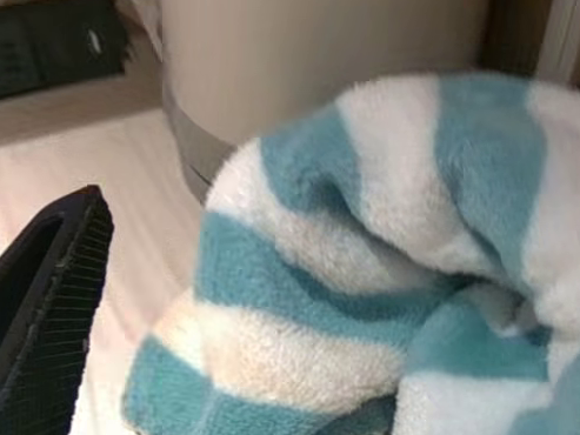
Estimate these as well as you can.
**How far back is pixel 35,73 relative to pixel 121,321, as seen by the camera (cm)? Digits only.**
12.3

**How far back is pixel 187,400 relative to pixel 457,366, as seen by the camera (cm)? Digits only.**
3.5

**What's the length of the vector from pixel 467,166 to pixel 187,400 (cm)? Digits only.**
12.1

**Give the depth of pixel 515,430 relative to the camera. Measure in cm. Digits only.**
19.4

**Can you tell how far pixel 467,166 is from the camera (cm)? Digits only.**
19.8

